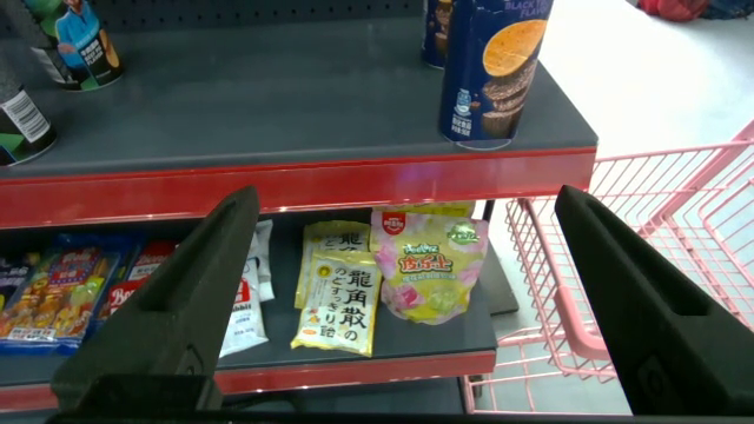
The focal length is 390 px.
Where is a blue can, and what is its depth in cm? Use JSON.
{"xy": [498, 27], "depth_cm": 24.0}
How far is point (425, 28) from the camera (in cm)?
40.0
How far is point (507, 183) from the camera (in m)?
0.321
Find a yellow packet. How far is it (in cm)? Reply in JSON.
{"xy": [336, 324], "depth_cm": 64.1}
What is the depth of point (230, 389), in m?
0.632
